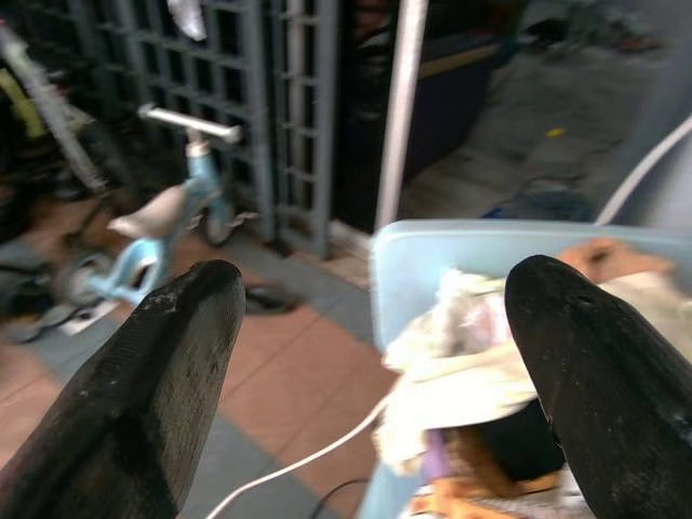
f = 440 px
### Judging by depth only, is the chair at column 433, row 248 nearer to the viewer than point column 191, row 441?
No

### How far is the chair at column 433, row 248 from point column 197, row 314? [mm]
It comes to 429 millimeters.

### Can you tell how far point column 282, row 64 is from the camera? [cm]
About 107.6 centimeters.

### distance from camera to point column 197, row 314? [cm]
The depth is 7.4 centimeters.

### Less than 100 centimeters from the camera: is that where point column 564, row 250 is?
Yes

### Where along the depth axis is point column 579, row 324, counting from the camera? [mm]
73 millimeters.

